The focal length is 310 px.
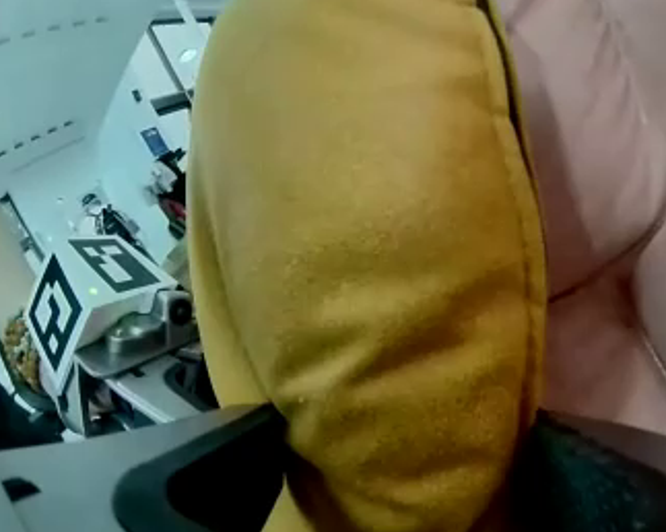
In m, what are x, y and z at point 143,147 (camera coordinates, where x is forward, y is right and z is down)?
(4.369, -2.884, -1.711)

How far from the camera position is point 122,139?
13.760ft

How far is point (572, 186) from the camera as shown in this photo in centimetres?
13.5

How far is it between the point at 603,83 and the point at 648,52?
3.1 cm

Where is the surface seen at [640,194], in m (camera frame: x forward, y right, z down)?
(0.113, 0.158, -0.038)

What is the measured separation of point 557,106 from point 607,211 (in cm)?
6.4

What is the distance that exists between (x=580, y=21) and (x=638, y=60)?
1.50 inches

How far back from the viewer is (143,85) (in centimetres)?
455.5

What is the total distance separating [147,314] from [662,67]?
33.4 cm

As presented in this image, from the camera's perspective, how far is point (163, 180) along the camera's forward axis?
4.37 metres

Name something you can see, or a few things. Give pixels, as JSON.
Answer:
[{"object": "cushion", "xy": [368, 252]}]

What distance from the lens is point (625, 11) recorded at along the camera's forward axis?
0.09m

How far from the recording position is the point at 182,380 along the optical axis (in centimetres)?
18.0

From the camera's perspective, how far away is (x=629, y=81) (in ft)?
0.33

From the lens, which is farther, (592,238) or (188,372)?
(188,372)

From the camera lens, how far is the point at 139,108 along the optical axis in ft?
14.59
